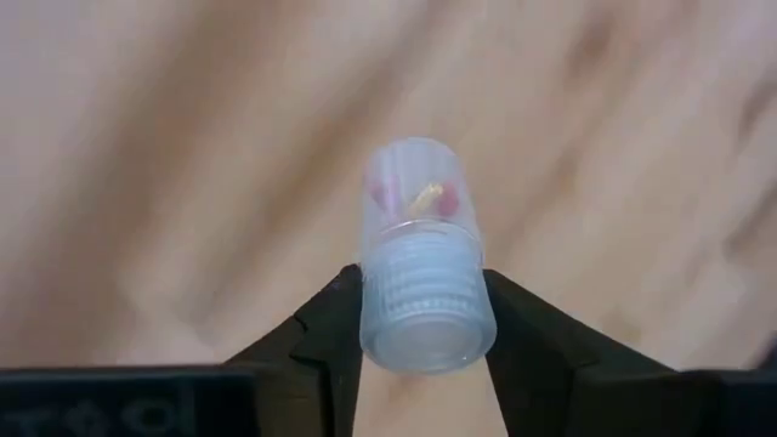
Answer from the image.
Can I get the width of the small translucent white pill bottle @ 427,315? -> around 29 millimeters
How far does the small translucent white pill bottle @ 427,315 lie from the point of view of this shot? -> around 80 millimeters
